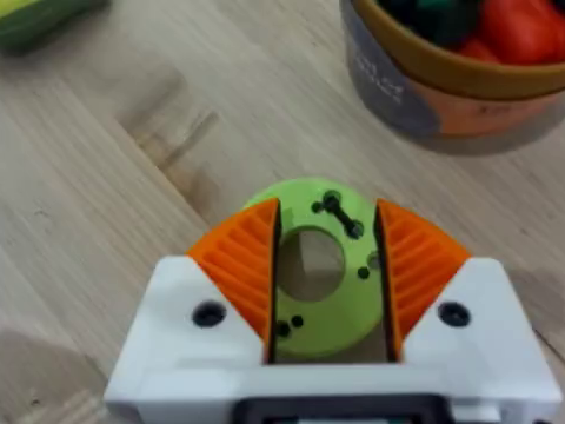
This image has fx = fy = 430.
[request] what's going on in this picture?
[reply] a white gripper with orange ribbed fingers is positioned over a flat green ring with dark holes on a wooden surface, with a bowl-like container of colourful items nearby.
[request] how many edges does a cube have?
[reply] twelve edges
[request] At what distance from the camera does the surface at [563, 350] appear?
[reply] 21.0 cm
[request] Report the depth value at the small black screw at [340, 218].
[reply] 21.6 cm
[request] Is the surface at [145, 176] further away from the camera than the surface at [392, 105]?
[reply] yep
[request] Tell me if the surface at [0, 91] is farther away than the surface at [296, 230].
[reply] yep
